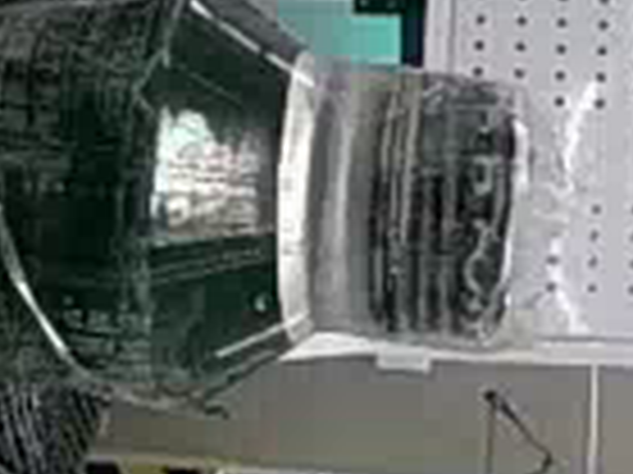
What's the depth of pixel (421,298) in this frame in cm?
roughly 12.2 cm
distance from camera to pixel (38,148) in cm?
roughly 12.2 cm
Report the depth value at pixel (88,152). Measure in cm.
roughly 11.9 cm
